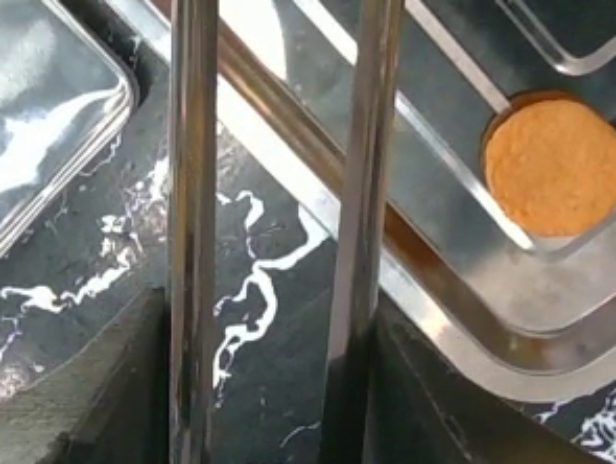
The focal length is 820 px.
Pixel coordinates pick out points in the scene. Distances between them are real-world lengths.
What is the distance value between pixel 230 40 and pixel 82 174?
69 millimetres

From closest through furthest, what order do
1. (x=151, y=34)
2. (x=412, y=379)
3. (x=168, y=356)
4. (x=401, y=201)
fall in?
(x=412, y=379) → (x=168, y=356) → (x=151, y=34) → (x=401, y=201)

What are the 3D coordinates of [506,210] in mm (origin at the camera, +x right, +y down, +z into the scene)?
(61, -7, 256)

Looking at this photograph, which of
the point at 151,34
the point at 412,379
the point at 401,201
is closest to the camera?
the point at 412,379

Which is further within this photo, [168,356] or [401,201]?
[401,201]

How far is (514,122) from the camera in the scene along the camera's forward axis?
24.8 centimetres

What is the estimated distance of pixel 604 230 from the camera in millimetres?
266

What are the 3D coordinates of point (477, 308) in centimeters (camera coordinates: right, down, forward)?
(5.6, 2.5, 27.7)

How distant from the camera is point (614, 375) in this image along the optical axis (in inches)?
10.75

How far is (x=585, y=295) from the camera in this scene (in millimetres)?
275

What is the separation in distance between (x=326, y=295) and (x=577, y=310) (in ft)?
0.276

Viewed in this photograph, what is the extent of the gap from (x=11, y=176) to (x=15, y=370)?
0.079m

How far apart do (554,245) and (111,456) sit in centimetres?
20.7

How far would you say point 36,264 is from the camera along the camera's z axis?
0.288 m

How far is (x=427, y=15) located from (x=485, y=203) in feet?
0.207

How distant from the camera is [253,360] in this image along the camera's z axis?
0.295m

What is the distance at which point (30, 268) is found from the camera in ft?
0.947

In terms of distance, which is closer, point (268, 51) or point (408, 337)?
point (408, 337)

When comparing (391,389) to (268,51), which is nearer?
(391,389)

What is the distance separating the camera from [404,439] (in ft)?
0.341

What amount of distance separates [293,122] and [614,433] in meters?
0.160

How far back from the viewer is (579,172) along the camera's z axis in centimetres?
25.1

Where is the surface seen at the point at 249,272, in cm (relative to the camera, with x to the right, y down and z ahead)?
(-2.0, 1.4, 28.2)
